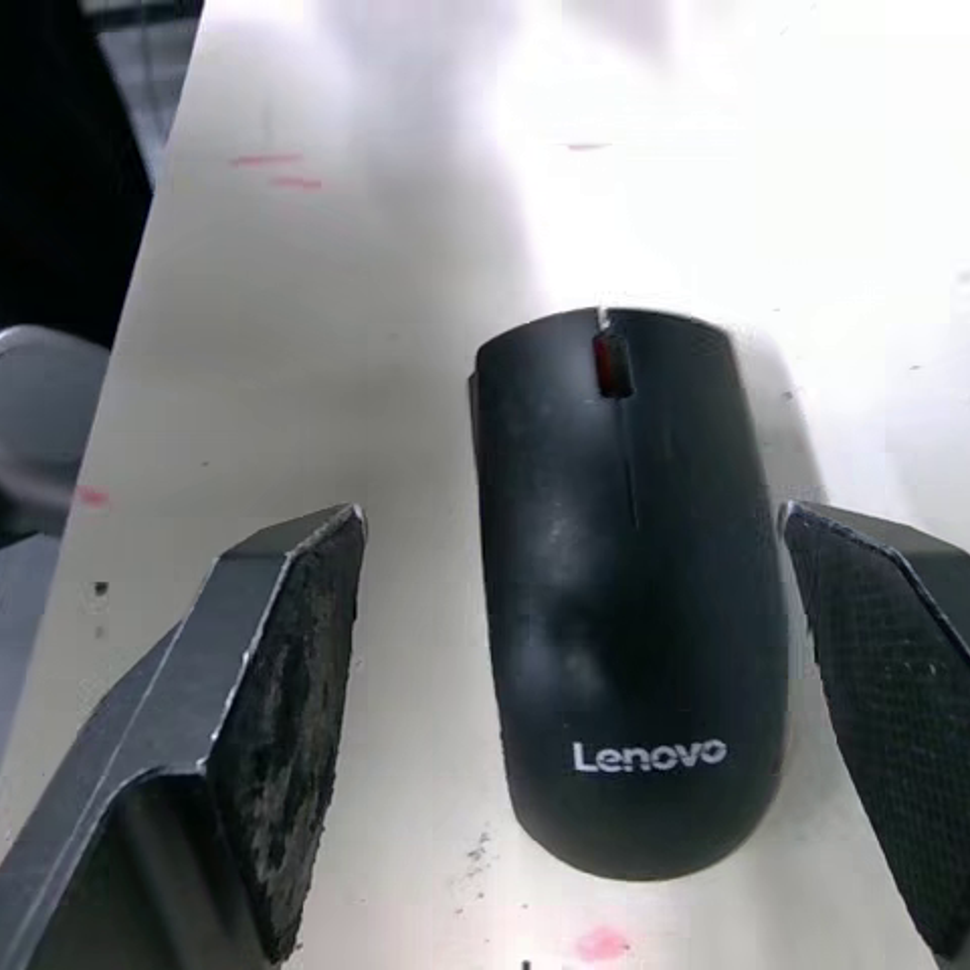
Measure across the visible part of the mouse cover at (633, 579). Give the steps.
Actual size ≈ 11.1 cm
Edges: (611, 309), (658, 879)
Size in the image = sqrt((658 - 611)^2 + (879 - 309)^2) = 572 px
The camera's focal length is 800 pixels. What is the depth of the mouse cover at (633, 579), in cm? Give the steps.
Depth = focal length * actual size / size in the image = 800 * 11.1 / 572 = 15.5 cm
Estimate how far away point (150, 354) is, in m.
0.213
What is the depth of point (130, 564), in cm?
18.6
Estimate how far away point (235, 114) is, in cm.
25.6
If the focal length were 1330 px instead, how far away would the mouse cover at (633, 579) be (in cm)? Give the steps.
Depth = focal length * actual size / size in the image = 1330 * 11.1 / 572 = 25.8 cm
